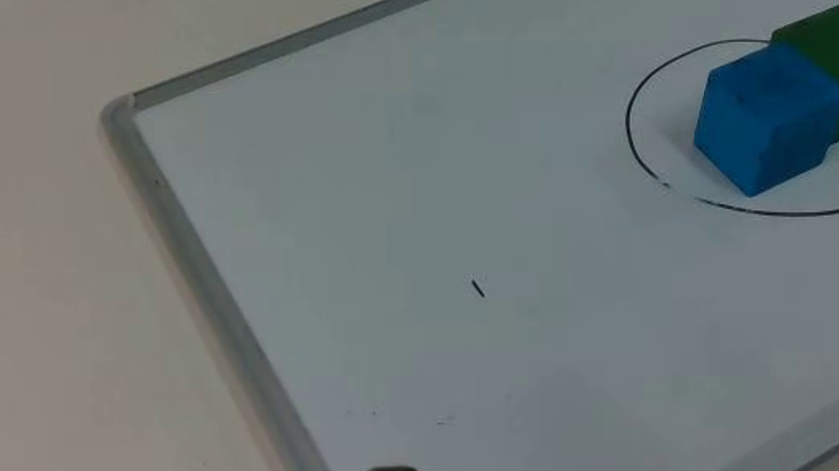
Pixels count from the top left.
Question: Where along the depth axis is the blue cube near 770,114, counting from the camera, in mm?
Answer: 483 mm, roughly.

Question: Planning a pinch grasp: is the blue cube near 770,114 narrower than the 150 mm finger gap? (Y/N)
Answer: Y

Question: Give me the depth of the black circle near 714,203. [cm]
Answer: The depth is 51.5 cm.

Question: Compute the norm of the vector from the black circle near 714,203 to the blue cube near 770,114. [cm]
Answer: Estimated: 5.5 cm.

